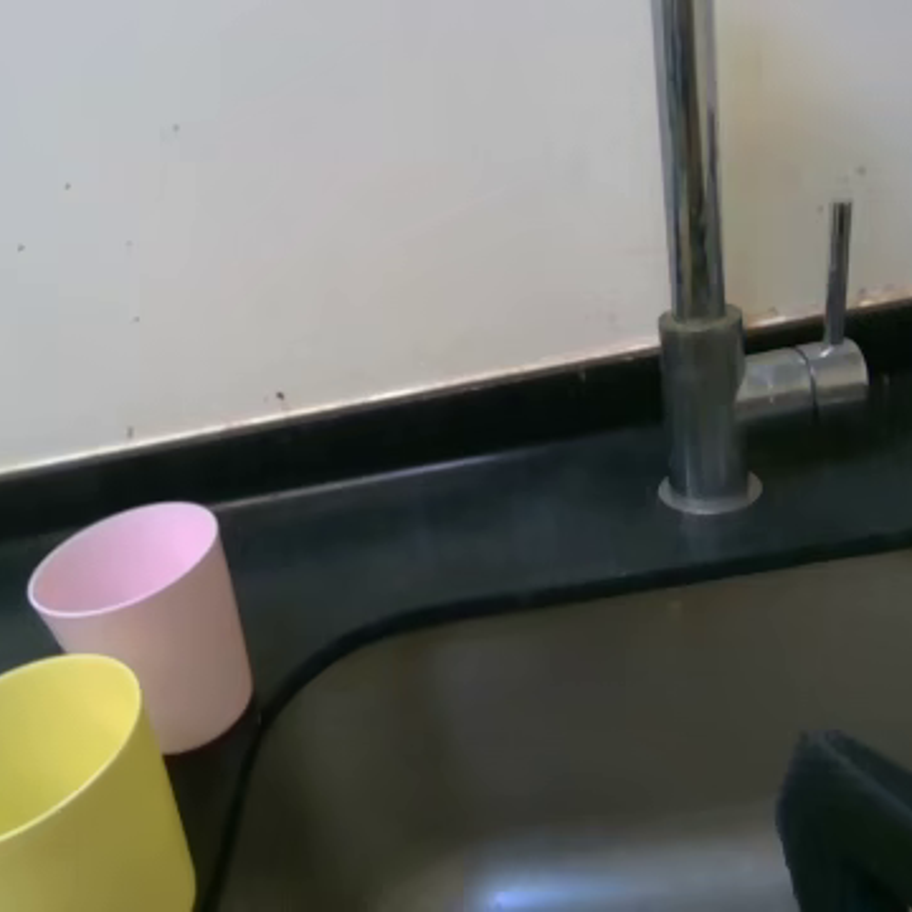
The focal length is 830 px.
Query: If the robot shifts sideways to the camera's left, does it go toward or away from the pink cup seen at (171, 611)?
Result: toward
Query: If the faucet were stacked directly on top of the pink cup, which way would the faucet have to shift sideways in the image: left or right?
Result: left
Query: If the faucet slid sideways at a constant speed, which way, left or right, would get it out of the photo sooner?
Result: right
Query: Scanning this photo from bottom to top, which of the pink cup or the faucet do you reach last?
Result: the faucet
